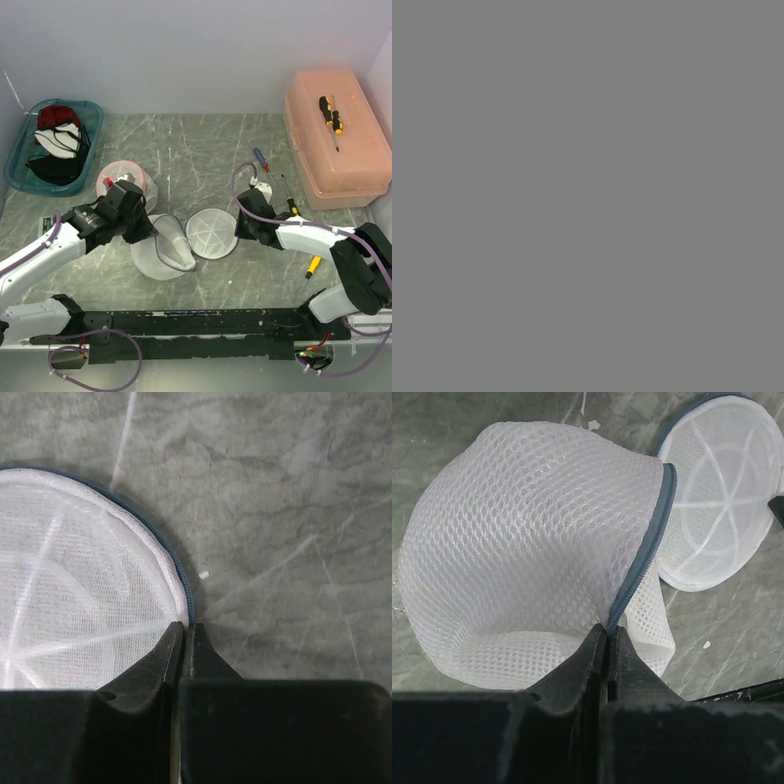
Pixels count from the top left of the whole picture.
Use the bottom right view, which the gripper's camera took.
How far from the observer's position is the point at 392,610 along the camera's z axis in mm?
226

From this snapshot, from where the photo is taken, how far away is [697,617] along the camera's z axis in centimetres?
34.1

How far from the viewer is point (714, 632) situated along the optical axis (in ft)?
1.180

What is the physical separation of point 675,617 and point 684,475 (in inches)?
5.15

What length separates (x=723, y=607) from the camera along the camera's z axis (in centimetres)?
35.1

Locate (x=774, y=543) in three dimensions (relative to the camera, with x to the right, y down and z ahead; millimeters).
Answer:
(195, -46, 348)

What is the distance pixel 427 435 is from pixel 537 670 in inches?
5.49

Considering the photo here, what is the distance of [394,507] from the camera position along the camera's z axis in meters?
0.206

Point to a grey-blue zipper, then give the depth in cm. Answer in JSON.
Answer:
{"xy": [648, 539], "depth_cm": 14.3}

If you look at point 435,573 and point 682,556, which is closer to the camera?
point 435,573

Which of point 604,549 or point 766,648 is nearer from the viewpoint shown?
point 604,549

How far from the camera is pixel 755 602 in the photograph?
0.370 meters

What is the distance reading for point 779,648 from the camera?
42.5 cm

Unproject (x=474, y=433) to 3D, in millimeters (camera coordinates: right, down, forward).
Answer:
(-63, -88, 207)

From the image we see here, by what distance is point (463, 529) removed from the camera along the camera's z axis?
0.158 meters

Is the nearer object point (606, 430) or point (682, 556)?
point (606, 430)

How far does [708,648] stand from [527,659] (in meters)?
0.251

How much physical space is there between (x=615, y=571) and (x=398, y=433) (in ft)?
0.464
